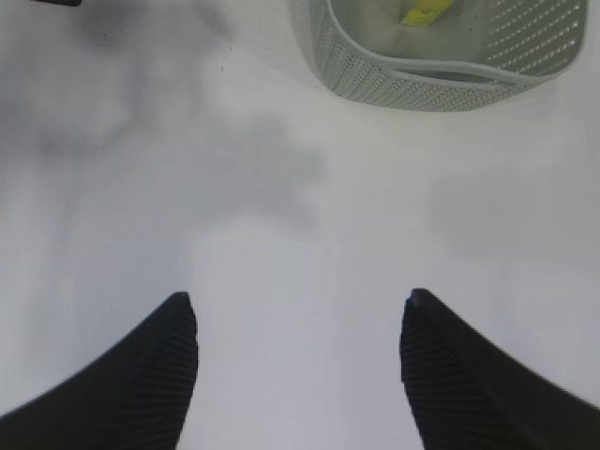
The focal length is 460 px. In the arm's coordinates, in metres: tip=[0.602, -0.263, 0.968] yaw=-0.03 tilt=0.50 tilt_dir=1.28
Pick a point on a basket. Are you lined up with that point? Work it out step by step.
Basket: pixel (422, 79)
Where the gripper would land: (254, 261)
Gap right in the picture ≈ 0.086 m
Gap up in the picture ≈ 0.101 m
Picture right, in the arm's axes = (cos(yaw), sin(yaw)) = (cos(-0.03), sin(-0.03)) = (1.000, -0.030)
Picture up, in the arm's axes = (-sin(yaw), cos(yaw)) = (0.030, 1.000)
Move = gap right × picture right + gap up × picture up = 0.086 × (1.000, -0.030) + 0.101 × (0.030, 1.000) = (0.089, 0.098) m
Goal = tip + move = (0.602, -0.263) + (0.089, 0.098) = (0.691, -0.165) m
Distance to move = √(0.089² + 0.098²) = 0.132 m
Lined up (within 0.02 m)? 0.132 ≥ 0.02, so no
